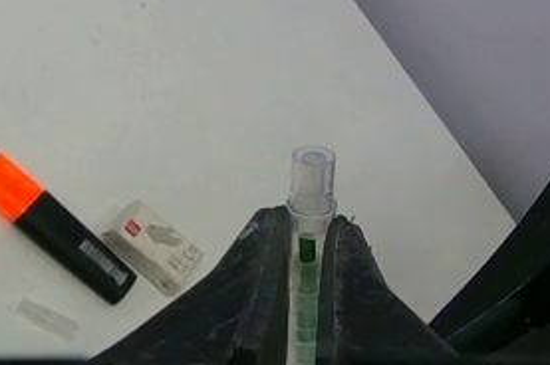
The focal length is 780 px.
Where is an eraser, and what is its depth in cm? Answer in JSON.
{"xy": [157, 246], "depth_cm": 46.4}
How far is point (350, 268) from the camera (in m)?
0.113
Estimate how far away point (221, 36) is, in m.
0.623
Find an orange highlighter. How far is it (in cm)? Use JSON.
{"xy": [46, 225], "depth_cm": 42.8}
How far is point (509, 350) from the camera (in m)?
0.191
